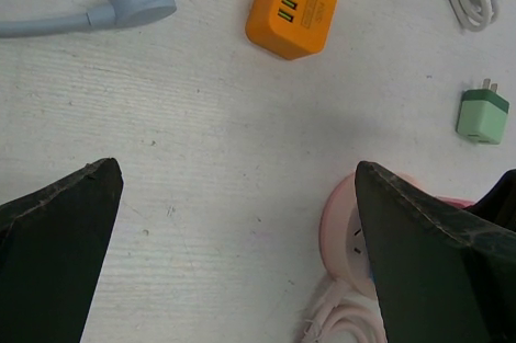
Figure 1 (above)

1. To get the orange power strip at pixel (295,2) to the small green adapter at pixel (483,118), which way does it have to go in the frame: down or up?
down
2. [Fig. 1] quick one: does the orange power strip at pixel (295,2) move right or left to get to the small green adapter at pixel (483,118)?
right
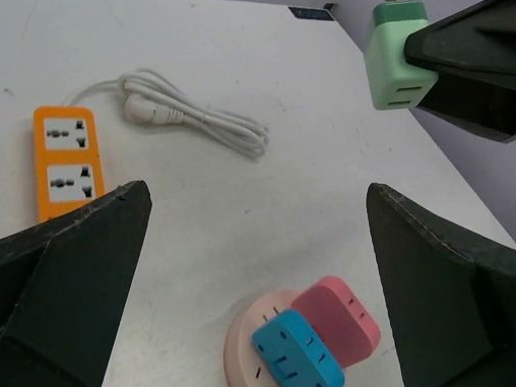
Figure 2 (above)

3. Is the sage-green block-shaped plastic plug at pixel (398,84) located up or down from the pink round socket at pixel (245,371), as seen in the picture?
up
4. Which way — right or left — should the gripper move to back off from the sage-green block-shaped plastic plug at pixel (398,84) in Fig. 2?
left
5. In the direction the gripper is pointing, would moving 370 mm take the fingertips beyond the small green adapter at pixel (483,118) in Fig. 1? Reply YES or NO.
YES
